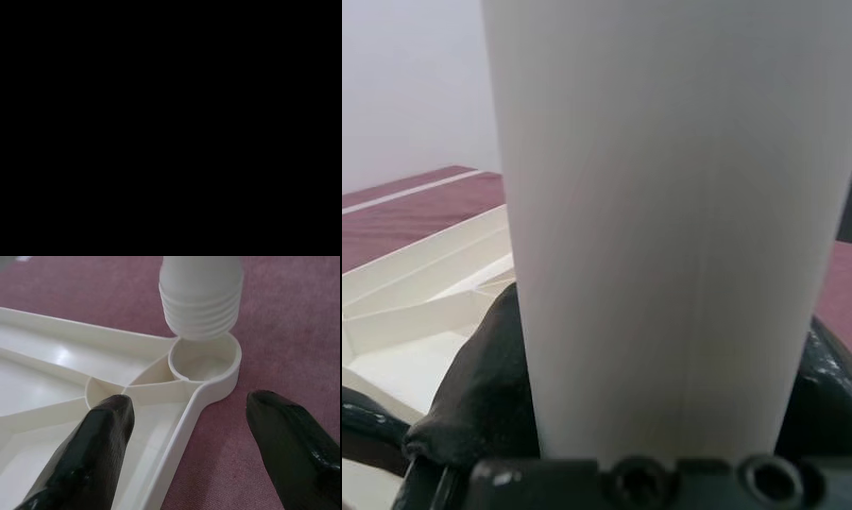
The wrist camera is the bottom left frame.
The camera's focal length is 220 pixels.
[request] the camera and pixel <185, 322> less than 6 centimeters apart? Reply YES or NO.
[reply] NO
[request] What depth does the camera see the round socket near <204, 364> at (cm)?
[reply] 20.1
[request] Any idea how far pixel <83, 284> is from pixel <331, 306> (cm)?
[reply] 34.3
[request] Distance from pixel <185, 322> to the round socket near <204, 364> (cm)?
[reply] 6.3
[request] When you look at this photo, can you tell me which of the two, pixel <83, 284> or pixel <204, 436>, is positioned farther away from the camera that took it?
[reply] pixel <83, 284>
